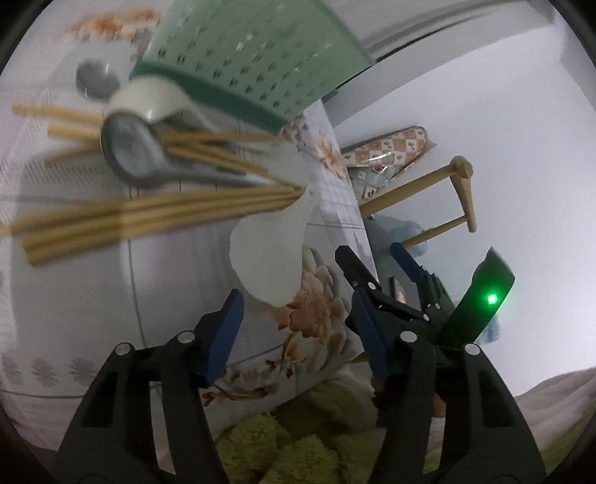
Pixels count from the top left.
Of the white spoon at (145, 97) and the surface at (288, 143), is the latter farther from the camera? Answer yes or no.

Yes

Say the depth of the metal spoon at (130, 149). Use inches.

4.6 in, roughly.

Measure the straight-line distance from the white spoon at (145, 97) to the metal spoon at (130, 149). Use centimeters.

It's about 3.9 cm.

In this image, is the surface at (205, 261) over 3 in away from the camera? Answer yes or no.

Yes

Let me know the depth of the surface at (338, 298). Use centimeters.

The surface at (338, 298) sits about 24.1 cm away.

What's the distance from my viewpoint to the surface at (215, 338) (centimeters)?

Approximately 7.8 cm.

